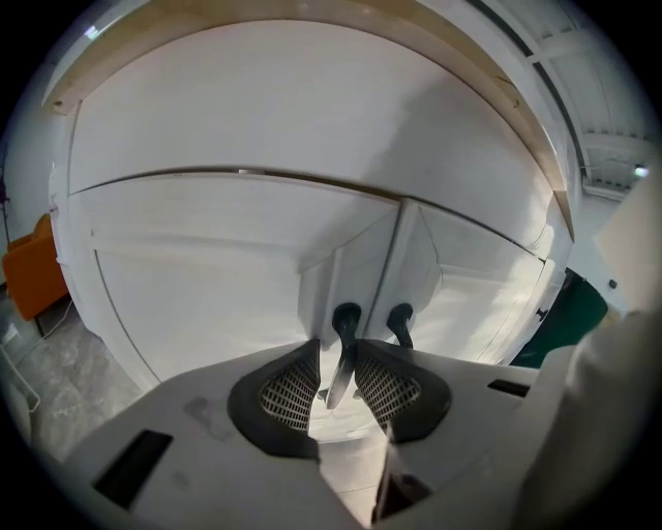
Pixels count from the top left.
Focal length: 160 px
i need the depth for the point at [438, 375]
2.1 inches

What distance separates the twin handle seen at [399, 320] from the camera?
4.3 inches

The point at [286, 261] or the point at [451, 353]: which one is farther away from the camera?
The point at [451, 353]

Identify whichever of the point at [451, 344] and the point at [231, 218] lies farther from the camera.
The point at [451, 344]

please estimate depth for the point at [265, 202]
3.1 inches

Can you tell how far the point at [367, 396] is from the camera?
3.5 inches

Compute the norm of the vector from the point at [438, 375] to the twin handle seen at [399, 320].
2.3 inches

